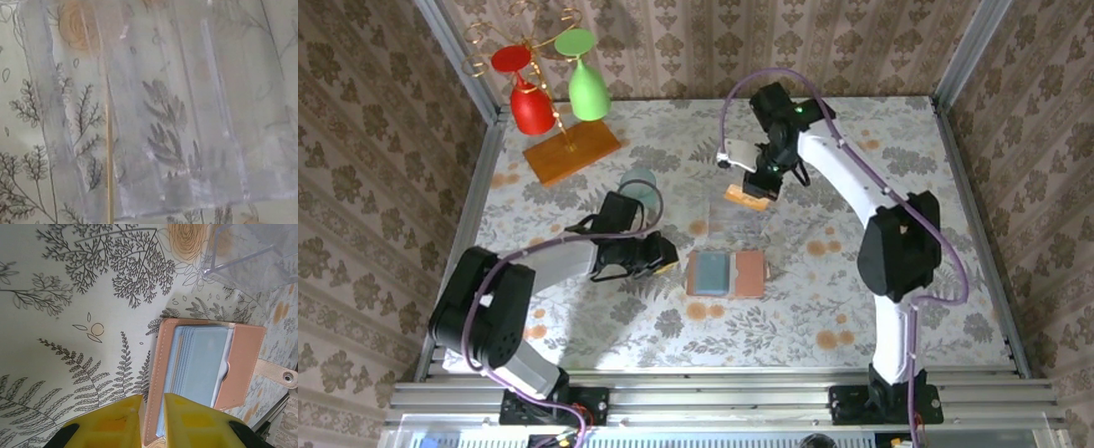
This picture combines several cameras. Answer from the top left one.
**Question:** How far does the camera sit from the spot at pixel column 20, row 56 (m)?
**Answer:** 0.221

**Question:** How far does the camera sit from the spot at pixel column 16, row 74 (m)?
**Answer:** 0.222

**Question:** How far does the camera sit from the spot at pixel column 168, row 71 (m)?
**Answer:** 0.228

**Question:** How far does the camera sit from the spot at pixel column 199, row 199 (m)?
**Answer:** 0.238

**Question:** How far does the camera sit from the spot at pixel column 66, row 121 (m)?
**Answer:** 0.226

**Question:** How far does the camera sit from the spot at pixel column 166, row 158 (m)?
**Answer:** 0.234

